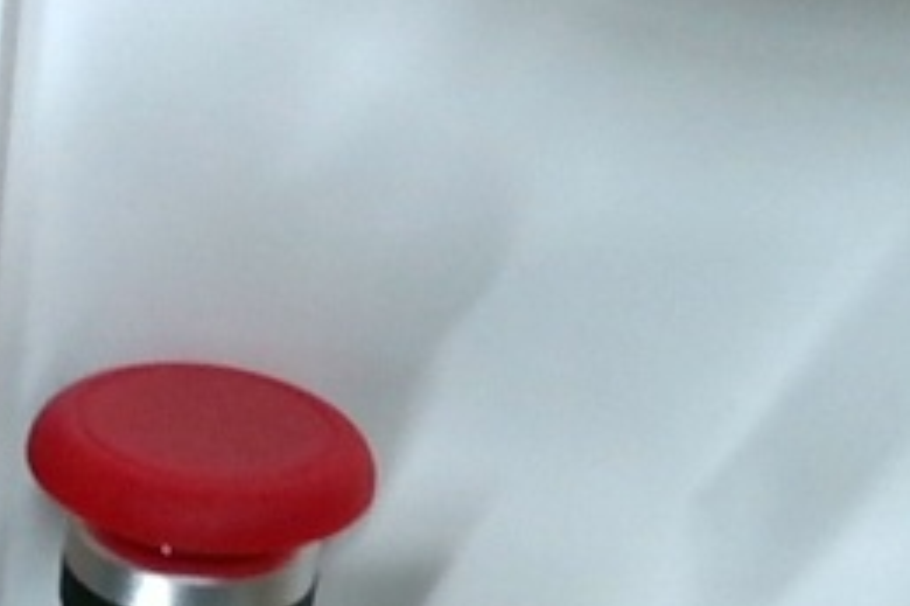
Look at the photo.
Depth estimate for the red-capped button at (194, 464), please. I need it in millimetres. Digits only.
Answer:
210
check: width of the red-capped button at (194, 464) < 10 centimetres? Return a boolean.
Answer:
true
